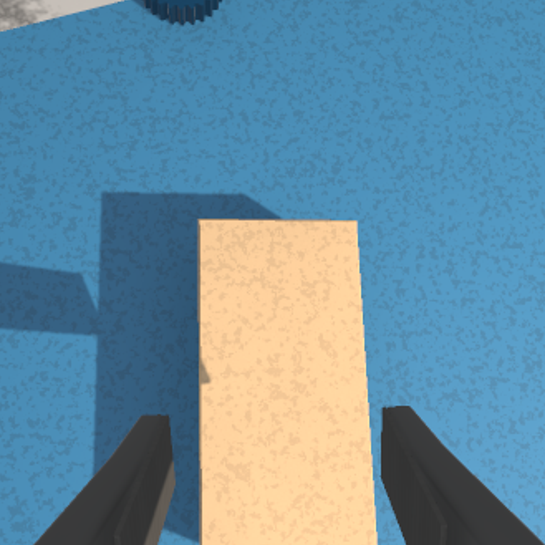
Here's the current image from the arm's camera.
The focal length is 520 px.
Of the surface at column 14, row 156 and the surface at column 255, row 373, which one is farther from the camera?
the surface at column 14, row 156
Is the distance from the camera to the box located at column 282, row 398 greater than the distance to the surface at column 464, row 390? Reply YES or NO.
NO
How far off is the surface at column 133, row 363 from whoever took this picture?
20.6 cm
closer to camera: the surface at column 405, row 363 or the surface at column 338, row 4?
the surface at column 405, row 363
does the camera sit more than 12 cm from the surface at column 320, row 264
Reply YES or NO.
YES
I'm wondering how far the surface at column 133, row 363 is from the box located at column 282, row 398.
6.9 cm
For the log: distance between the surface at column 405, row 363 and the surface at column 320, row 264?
6.7 cm
